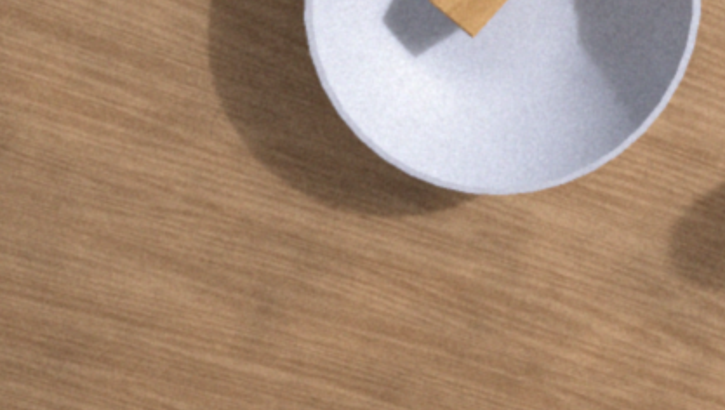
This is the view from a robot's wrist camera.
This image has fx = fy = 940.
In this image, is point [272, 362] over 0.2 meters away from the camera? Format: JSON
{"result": true}
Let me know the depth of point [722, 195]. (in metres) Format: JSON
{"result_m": 0.430}
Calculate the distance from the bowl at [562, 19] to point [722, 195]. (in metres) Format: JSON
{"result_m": 0.119}
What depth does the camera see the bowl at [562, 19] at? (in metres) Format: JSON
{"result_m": 0.393}
